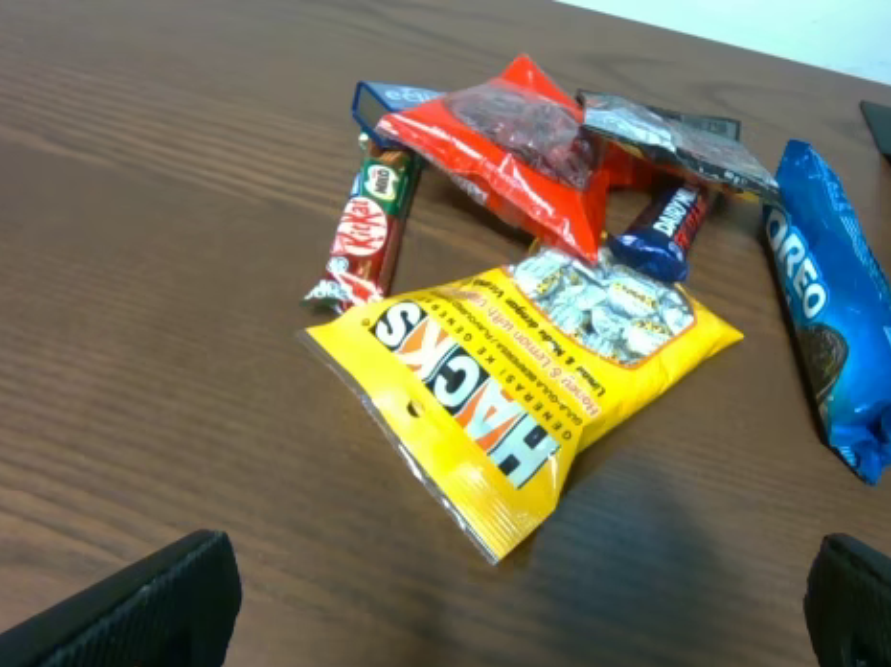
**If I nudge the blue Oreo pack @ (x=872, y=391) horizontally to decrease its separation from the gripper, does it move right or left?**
left

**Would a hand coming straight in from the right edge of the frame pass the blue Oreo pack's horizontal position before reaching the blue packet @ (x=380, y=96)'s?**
yes

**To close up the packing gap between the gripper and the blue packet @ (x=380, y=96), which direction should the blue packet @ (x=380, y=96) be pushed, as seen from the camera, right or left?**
right

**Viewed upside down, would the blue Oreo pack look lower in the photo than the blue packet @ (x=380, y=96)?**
no

